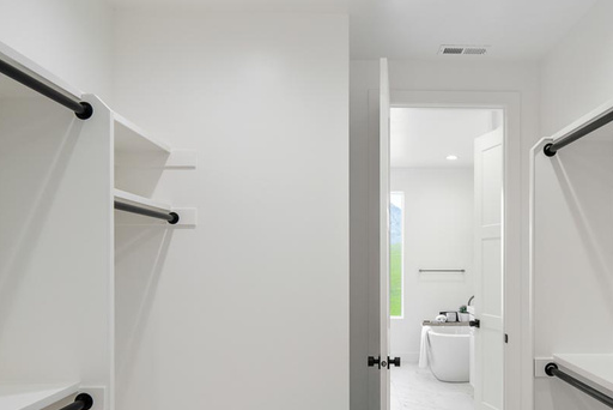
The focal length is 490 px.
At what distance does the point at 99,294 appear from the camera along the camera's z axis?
60.9 inches

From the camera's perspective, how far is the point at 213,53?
2.46 m

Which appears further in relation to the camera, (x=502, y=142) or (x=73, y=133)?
(x=502, y=142)

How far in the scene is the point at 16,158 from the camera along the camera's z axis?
163 cm

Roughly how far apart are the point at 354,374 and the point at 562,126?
1806mm

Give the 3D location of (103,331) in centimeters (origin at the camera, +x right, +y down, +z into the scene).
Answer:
(-60, 39, 154)

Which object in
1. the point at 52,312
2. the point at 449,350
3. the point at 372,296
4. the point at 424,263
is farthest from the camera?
the point at 424,263

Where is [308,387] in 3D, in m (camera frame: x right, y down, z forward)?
(0.02, 0.86, 2.26)

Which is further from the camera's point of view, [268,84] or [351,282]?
[351,282]

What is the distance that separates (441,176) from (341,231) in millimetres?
4546

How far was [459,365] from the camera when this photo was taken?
5.10 metres

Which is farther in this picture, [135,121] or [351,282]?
[351,282]

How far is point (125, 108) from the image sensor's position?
2.48 m

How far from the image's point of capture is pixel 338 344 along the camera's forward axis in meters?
2.27

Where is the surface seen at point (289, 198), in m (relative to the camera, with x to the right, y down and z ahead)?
(-0.07, -0.02, 2.35)

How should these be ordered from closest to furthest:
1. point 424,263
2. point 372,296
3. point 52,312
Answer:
point 52,312
point 372,296
point 424,263

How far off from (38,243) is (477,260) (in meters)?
3.10

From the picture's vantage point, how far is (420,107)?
2.96 meters

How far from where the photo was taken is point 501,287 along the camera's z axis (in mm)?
3043

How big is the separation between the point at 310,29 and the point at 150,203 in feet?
3.65

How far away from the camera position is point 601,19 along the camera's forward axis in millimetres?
2148

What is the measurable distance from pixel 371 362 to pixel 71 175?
1377mm

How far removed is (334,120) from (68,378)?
1.51 m
